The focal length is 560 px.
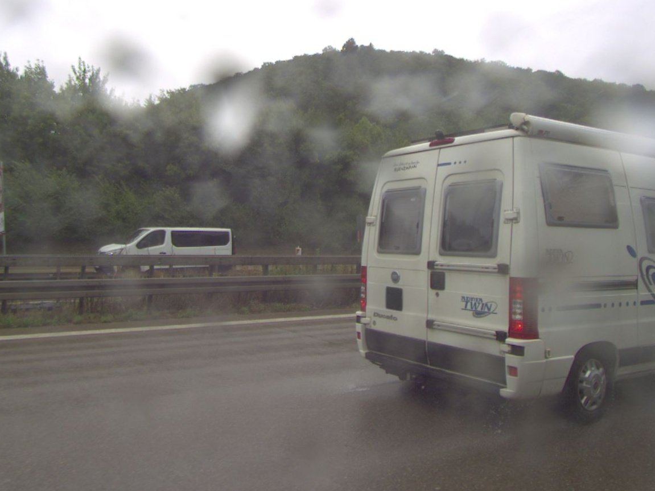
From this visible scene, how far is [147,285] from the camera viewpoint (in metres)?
10.6

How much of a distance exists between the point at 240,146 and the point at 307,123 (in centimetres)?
561

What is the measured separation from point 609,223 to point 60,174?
32779 millimetres

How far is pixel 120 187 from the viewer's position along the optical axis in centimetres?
3507

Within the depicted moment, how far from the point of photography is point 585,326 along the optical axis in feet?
16.3

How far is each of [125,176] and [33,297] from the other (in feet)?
98.1

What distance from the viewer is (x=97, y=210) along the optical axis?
33.3 metres

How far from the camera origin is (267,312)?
4714 mm

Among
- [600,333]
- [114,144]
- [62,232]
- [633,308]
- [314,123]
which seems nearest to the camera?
[600,333]

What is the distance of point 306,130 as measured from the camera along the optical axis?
44.7m

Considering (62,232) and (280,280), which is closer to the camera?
(280,280)

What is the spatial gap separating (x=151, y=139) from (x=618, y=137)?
120ft

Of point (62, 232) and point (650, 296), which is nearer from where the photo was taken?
point (650, 296)

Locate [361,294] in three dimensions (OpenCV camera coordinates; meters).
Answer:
(0.22, 0.32, 3.95)

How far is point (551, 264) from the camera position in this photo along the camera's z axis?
4.67 meters

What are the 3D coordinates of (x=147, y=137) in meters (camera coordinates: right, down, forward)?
(-12.68, -7.30, 37.99)

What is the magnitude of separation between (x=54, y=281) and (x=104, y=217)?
25.4 metres

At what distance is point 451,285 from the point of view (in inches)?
158

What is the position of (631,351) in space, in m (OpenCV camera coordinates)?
(2.68, 0.91, 5.50)

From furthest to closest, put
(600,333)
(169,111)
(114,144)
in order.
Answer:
1. (169,111)
2. (114,144)
3. (600,333)

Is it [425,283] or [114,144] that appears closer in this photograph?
[425,283]

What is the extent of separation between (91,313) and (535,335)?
7370 mm

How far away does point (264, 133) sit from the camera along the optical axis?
143 feet
